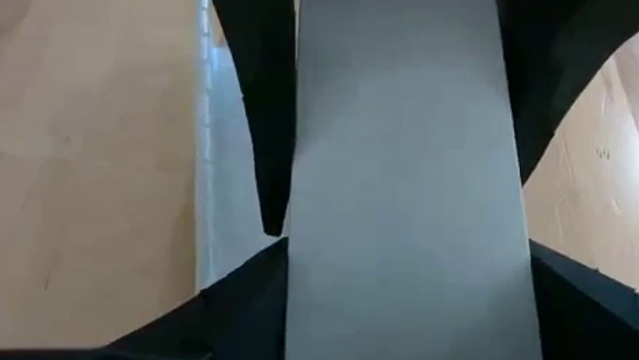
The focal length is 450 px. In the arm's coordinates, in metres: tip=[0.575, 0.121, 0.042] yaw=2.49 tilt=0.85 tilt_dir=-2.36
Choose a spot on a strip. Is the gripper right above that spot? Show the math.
Strip: pixel (405, 172)
Going straight down, the gripper lands at: (419, 262)
Error right in the image: about -0.008 m
Error up in the image: about 0.010 m
Image right, in the arm's axes = (cos(yaw), sin(yaw)) = (cos(2.49), sin(2.49)) = (-0.795, 0.606)
Image up, in the arm's axes = (-sin(yaw), cos(yaw)) = (-0.606, -0.795)
Move = error right * image right + error up * image up = -0.008 * (-0.795, 0.606) + 0.010 * (-0.606, -0.795) = (0.000, -0.013) m
Goal = tip + move = (0.575, 0.121) + (0.000, -0.013) = (0.575, 0.108) m
Distance to move = sqrt(0.000^2 + (-0.013)^2) = 0.013 m
Lined up (within 0.02 m)? 0.013 < 0.02, so yes
